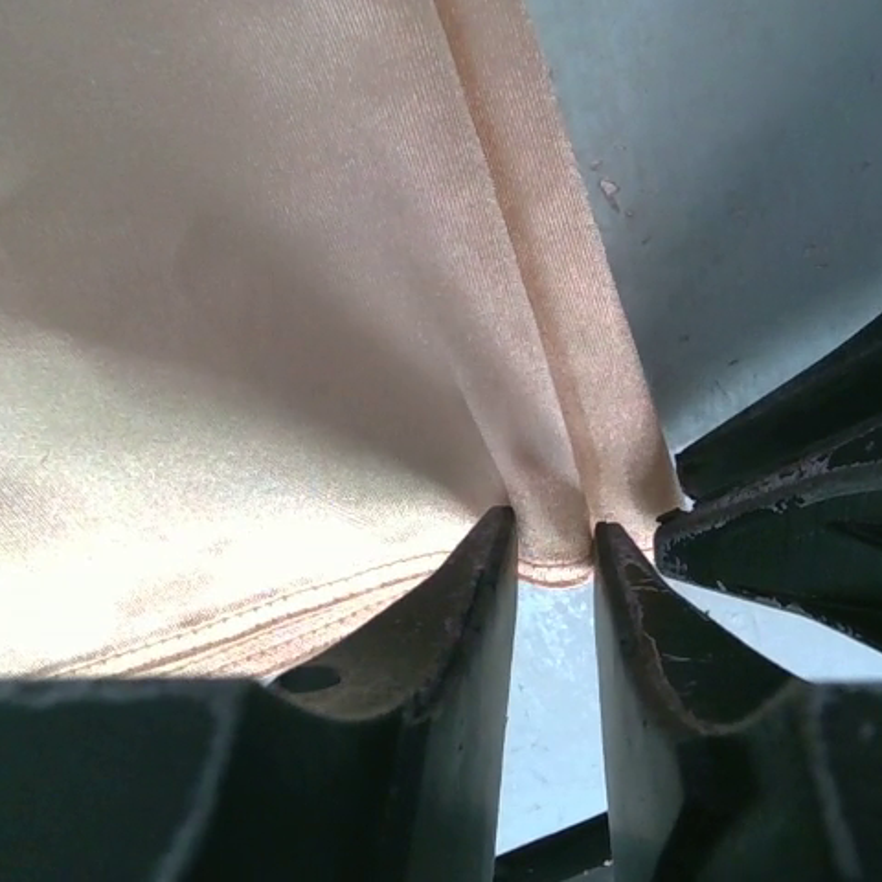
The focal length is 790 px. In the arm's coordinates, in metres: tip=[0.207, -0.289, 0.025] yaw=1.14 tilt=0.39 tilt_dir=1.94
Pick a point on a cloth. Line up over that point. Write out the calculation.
Cloth: at (201, 322)
Where the gripper would land: (531, 493)
Offset right in the image ≈ -0.053 m
Offset up in the image ≈ 0.044 m
Image right, in the arm's axes = (cos(yaw), sin(yaw)) = (cos(1.14), sin(1.14)) = (0.418, 0.909)
Image up, in the arm's axes = (-sin(yaw), cos(yaw)) = (-0.909, 0.418)
Move = offset right * image right + offset up * image up = -0.053 * (0.418, 0.909) + 0.044 * (-0.909, 0.418) = (-0.062, -0.030) m
Goal = tip + move = (0.207, -0.289) + (-0.062, -0.030) = (0.145, -0.319) m
Distance to move = sqrt((-0.062)^2 + (-0.030)^2) = 0.069 m
Lined up already (within 0.02 m)? 0.069 >= 0.02, so no
